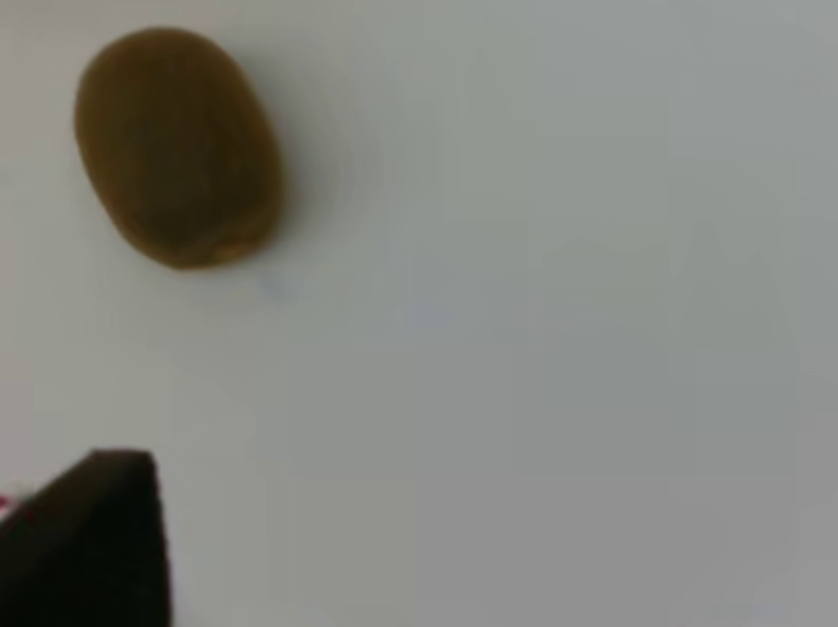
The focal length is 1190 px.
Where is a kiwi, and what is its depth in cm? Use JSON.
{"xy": [177, 143], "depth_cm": 34.4}
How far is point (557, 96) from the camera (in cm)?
39.8
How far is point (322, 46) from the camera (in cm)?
40.5
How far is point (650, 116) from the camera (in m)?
0.40
